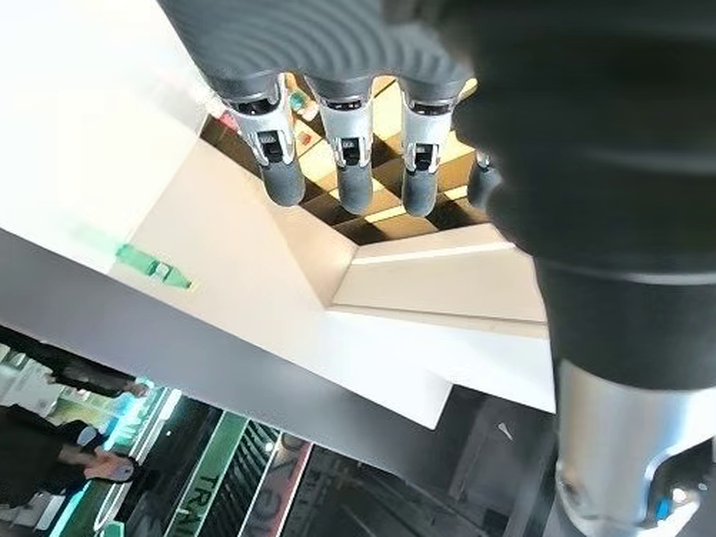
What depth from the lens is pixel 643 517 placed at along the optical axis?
0.09 meters

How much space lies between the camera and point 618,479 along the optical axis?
0.292 ft

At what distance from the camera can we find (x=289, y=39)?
0.275ft

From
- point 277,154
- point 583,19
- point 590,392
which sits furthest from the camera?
point 277,154

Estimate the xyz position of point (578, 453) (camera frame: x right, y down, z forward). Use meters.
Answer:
(0.048, 0.040, 0.092)

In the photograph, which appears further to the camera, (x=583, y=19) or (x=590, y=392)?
(x=590, y=392)

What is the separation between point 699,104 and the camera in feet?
0.16

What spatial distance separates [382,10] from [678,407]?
8.2 cm

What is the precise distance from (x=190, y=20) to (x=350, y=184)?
106 mm

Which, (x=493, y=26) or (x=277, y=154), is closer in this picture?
(x=493, y=26)

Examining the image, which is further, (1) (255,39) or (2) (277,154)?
(2) (277,154)

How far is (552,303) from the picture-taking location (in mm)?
77

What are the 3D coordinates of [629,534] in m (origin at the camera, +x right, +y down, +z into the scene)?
(0.065, 0.064, 0.100)

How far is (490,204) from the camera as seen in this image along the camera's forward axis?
0.07 m

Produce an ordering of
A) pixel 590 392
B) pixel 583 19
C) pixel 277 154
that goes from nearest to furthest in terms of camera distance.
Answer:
pixel 583 19 → pixel 590 392 → pixel 277 154

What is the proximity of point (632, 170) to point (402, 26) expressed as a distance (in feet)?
0.14

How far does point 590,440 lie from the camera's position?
0.09 m

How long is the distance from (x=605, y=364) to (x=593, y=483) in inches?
1.51

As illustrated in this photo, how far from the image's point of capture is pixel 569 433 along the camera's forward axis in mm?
92

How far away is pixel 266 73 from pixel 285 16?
1.8 centimetres

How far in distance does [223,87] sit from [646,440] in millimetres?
114

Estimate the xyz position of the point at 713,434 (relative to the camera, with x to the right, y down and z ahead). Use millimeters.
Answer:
(67, 31, 78)

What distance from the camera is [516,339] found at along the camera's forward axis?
0.79 metres
